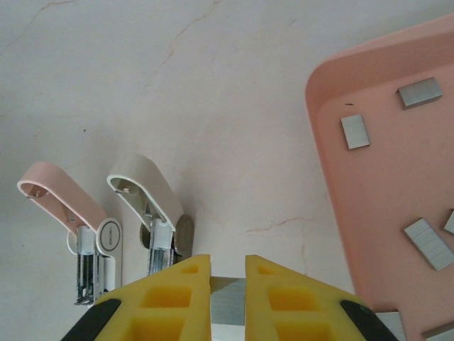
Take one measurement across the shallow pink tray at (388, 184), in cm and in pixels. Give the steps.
Real size ≈ 15.1 cm
Opposite edges: (379, 39), (379, 310)
Size in pixels = 310 - 39 = 271 px
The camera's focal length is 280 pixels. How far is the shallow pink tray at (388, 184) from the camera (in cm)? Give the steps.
Distance from the camera = focal length * real size / size in pixels = 280 * 15.1 / 271 = 15.6 cm
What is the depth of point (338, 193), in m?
0.170
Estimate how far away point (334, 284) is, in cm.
16.4
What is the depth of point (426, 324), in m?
0.148
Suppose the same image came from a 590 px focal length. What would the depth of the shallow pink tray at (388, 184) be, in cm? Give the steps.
Distance from the camera = focal length * real size / size in pixels = 590 * 15.1 / 271 = 32.9 cm
